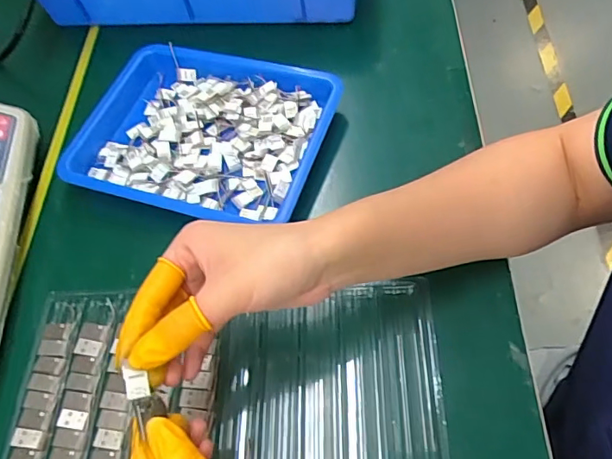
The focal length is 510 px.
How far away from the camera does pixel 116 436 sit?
0.338 metres

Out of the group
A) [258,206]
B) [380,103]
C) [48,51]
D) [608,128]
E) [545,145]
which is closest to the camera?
[608,128]

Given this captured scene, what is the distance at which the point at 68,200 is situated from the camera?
1.416 ft

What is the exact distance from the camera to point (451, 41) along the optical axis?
503mm

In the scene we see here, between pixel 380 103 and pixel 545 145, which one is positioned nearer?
pixel 545 145

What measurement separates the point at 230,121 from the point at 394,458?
1.013 feet

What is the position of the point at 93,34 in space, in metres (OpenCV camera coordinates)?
(-0.239, -0.219, 0.571)

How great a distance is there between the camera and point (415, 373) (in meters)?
0.345

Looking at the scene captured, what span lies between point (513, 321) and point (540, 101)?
1.280 meters

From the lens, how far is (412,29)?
531mm

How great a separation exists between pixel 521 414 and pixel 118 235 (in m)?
0.325

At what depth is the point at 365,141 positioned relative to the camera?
1.502ft

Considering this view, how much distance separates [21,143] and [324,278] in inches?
12.83

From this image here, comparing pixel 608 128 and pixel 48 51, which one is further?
pixel 48 51

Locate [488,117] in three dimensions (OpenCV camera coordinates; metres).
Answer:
(0.532, -0.327, 1.481)

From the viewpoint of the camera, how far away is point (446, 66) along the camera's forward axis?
0.486 m

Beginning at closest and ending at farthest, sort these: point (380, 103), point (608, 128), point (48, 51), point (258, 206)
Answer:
point (608, 128)
point (258, 206)
point (380, 103)
point (48, 51)

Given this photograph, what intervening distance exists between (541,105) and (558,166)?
1.246m

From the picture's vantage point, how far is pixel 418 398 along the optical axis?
338 millimetres

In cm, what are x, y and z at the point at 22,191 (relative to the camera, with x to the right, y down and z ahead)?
(-24.0, -3.3, 42.9)

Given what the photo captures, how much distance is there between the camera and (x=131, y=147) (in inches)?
18.12

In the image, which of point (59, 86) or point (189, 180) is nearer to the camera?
point (189, 180)

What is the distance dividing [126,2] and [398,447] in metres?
0.488
